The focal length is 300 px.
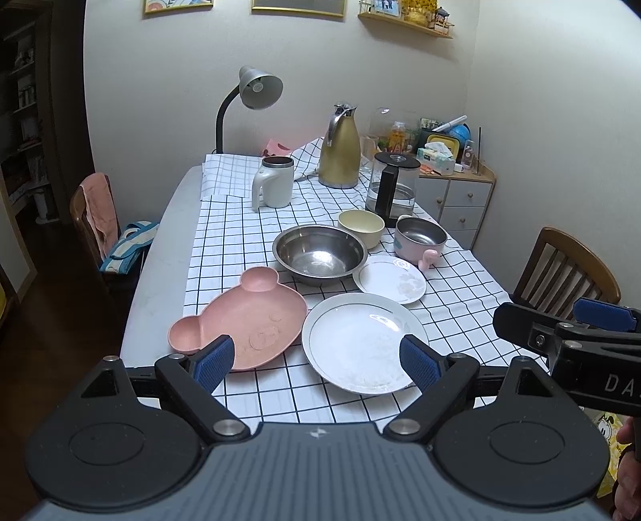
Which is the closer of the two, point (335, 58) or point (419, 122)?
point (335, 58)

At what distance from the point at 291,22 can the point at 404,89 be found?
2.009 ft

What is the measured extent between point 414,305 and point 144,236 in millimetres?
1087

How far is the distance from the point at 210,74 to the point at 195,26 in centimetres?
23.4

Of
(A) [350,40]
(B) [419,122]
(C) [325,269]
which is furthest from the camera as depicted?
(B) [419,122]

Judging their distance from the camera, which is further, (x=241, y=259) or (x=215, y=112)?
(x=215, y=112)

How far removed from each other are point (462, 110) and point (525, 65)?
48.8cm

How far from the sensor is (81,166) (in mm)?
1867

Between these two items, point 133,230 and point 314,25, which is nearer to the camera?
point 314,25

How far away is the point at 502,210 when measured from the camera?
123.5cm

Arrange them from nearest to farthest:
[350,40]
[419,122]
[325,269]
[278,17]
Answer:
[325,269], [278,17], [350,40], [419,122]

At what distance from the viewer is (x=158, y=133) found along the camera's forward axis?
3.493 feet

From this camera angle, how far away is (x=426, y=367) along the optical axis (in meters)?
0.110

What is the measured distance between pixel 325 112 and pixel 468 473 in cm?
137.5

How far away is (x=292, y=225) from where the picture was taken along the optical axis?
76.6 cm

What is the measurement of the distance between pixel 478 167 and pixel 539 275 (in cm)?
61.0

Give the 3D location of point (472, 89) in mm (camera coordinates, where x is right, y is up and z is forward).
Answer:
(817, 932, 1222)

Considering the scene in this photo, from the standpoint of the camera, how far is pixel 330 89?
1.151 metres

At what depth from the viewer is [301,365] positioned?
1.436 feet

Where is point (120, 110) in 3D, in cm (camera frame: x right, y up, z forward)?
(-83.7, 66.4, 94.6)

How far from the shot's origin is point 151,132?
1.050 metres

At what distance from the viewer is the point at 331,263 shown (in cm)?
64.9

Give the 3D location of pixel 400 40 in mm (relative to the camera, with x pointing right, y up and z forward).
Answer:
(386, 1041, 1050)
